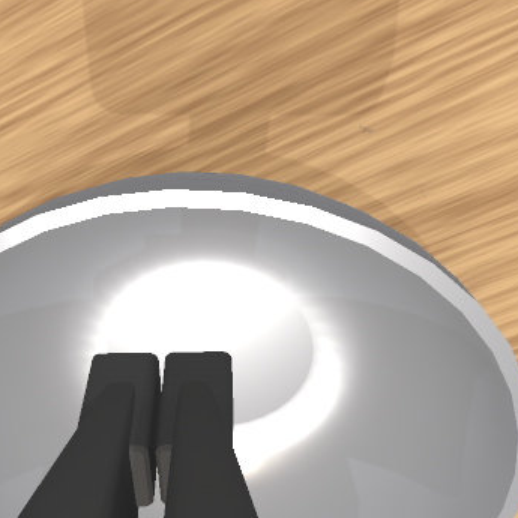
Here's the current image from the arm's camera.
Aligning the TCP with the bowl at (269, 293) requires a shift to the right.
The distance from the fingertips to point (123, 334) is 78 millimeters.
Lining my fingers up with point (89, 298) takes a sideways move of 22 millimeters to the left.
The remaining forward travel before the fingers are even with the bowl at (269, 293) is 61 millimeters.
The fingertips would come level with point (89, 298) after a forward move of 62 millimeters.
